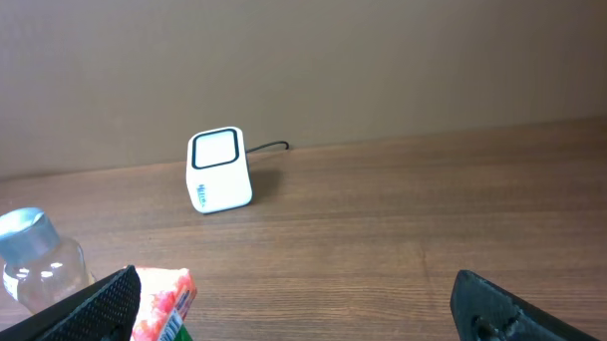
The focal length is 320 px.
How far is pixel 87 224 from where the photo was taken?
1.636ft

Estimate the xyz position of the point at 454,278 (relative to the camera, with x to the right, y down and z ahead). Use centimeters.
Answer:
(14.3, 10.2, 30.9)

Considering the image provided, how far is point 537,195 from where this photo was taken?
0.399 metres

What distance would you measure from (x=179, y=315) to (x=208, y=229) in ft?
0.804

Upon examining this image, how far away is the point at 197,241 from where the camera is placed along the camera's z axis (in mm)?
418

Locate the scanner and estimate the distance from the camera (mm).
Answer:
(219,170), 461 mm

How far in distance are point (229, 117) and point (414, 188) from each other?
0.361 metres

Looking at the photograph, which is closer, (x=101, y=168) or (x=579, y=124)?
(x=579, y=124)

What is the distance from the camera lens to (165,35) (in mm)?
551

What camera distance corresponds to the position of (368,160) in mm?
549

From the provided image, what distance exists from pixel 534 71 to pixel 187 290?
0.612 meters

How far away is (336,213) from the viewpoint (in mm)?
430

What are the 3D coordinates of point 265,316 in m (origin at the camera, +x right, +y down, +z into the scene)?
(-0.035, 0.136, 0.302)

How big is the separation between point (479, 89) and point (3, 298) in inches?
29.33

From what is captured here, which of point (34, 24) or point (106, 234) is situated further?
point (34, 24)

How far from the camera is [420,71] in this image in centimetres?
55.0

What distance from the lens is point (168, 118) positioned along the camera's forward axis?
62.6 cm

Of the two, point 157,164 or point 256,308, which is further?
point 157,164
